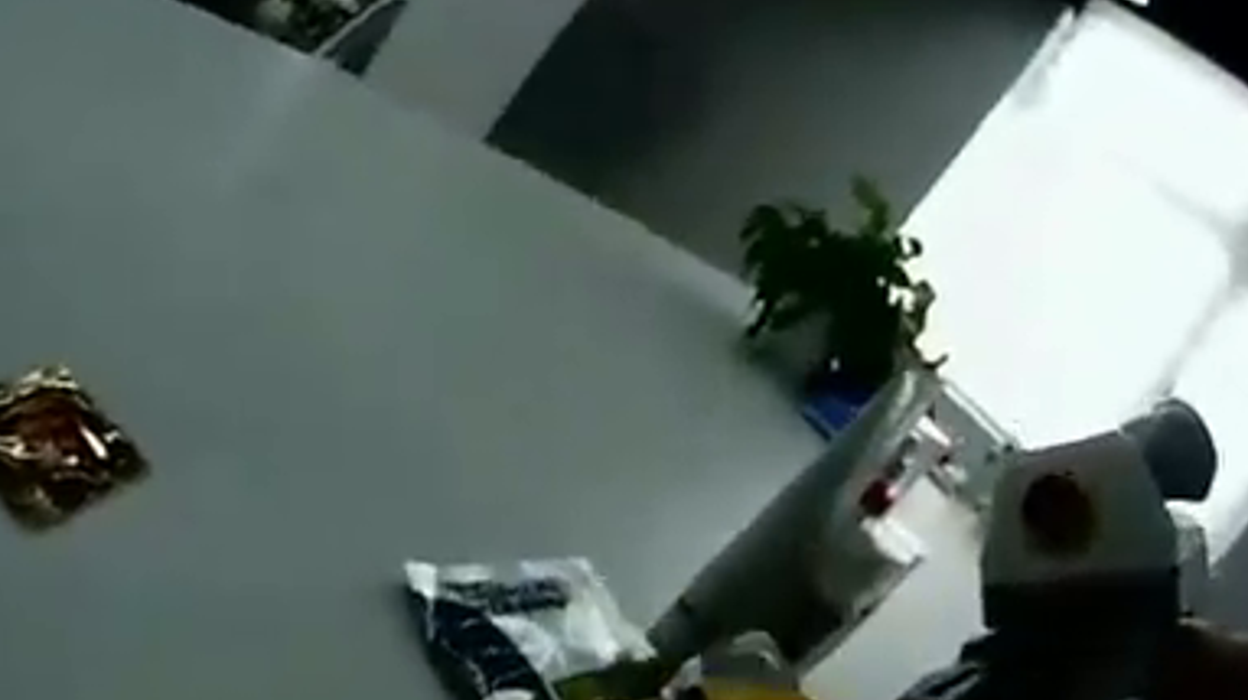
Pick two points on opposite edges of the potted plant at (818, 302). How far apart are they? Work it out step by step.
True size ≈ 28.4 cm
Opposite edges: (750, 321), (910, 277)
Size in pixels = √((910 − 750)² + (321 − 277)²) = 166 px
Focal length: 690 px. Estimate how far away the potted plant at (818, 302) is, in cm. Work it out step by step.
Depth = focal length × true size ÷ size in pixels = 690 × 28.4 ÷ 166 = 118.0 cm
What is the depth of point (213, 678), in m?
0.16
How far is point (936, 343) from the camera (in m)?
2.45
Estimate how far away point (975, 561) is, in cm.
100.7
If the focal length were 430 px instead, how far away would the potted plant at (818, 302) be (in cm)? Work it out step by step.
Depth = focal length × true size ÷ size in pixels = 430 × 28.4 ÷ 166 = 73.6 cm
